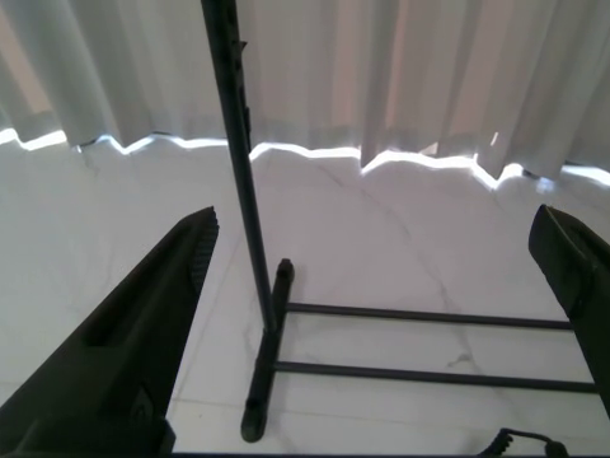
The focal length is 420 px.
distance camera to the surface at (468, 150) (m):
1.3
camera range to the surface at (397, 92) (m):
1.2
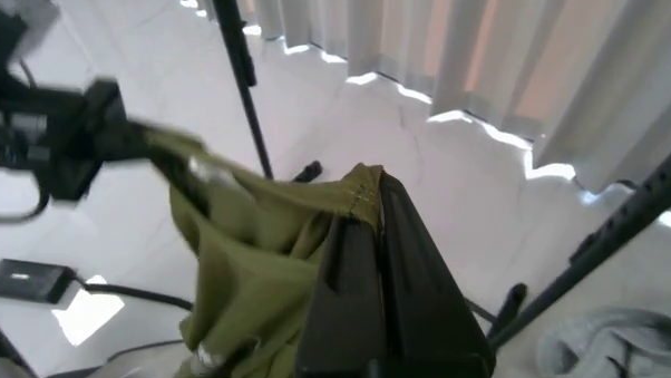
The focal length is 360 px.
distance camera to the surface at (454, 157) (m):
1.3
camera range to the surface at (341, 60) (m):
1.6
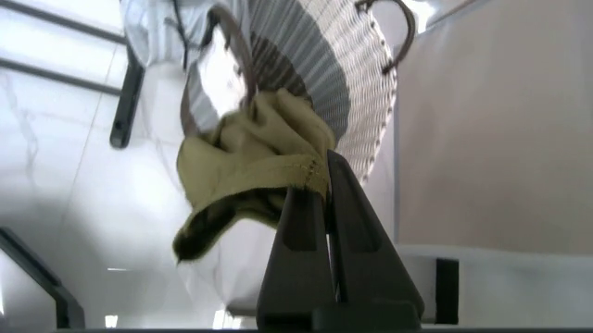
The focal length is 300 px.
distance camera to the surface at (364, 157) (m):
0.5
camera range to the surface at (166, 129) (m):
0.8
